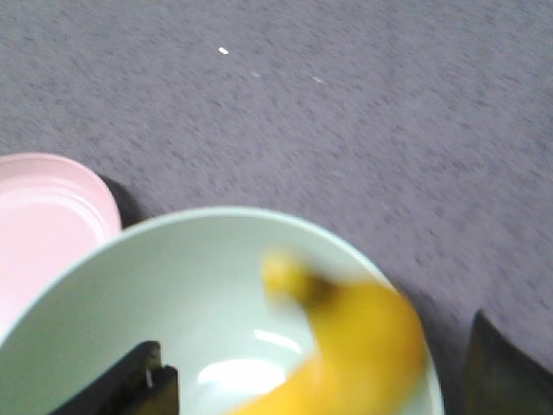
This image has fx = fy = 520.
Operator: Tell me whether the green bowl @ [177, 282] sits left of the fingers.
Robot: Yep.
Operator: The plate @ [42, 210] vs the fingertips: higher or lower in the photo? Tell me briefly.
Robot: In the photo, the plate @ [42, 210] appears higher than the fingertips.
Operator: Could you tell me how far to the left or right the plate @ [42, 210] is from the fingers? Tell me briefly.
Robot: Probably 0.196m to the left.
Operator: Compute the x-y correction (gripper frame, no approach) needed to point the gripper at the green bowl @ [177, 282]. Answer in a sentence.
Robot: Shift 0.072m to the left and 0.049m down.
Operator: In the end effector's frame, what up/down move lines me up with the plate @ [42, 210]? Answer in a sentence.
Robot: It's 0.047m down.
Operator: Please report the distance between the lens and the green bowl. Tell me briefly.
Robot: Depth: 0.272m.
